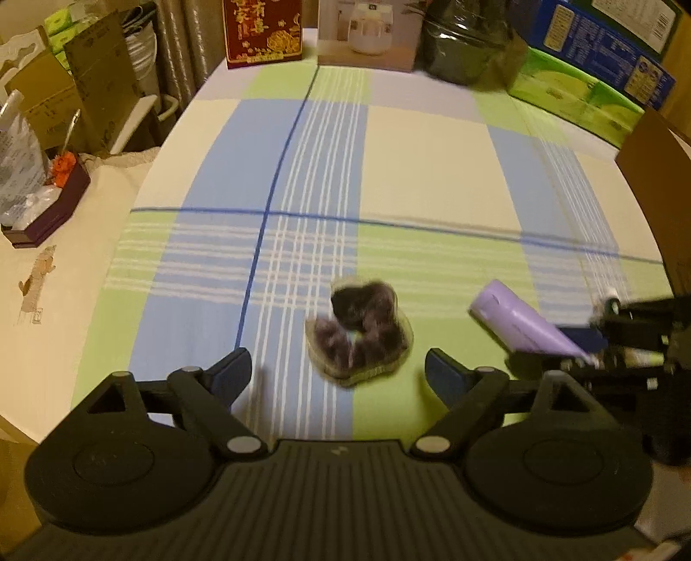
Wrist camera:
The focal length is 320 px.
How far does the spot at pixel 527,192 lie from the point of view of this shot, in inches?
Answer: 11.1 in
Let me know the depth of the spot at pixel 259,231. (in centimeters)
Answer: 23.7 cm
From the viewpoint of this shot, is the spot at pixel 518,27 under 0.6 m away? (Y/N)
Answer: Y
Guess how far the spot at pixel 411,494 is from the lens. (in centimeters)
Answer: 4.7 cm
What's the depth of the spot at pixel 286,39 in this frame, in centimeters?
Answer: 34.2 cm
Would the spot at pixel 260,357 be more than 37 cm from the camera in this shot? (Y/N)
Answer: N
